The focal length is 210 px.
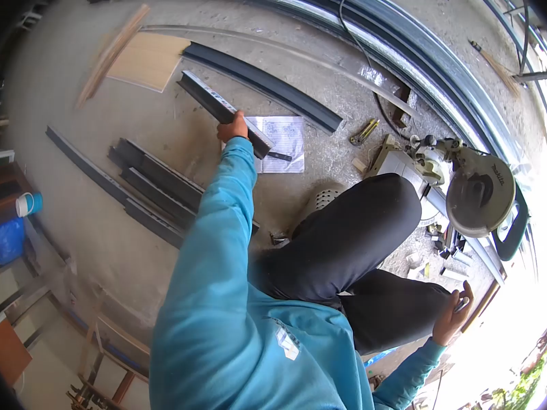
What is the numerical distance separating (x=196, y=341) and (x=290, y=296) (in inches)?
10.88

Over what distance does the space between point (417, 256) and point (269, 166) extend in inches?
31.00

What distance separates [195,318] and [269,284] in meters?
0.259

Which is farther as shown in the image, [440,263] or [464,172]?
[440,263]

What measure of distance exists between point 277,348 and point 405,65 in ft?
2.863

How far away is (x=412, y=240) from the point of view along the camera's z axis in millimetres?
780

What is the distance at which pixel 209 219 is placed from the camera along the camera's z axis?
30.1cm

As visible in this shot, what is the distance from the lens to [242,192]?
39.4 cm

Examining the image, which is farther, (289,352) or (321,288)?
(321,288)

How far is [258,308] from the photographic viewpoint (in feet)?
1.180

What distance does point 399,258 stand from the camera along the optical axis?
800 mm

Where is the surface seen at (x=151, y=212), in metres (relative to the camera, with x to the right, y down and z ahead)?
(-0.469, 0.025, 0.712)

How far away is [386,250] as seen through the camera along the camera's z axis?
0.330 metres

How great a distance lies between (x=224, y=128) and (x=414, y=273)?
1008 mm

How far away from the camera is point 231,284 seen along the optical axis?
225mm

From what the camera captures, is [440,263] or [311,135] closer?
[311,135]

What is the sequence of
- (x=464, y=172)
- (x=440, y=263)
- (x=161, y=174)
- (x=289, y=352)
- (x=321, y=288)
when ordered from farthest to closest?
(x=440, y=263)
(x=161, y=174)
(x=464, y=172)
(x=321, y=288)
(x=289, y=352)

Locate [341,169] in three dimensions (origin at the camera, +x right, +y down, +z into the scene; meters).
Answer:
(0.241, -0.128, 0.716)

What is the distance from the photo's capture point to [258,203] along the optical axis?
76.6cm

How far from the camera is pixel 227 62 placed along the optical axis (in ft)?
2.030

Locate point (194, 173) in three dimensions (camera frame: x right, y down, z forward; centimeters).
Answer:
(-29.4, -11.6, 73.5)

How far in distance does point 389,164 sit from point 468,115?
569 mm

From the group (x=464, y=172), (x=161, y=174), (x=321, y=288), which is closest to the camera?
(x=321, y=288)
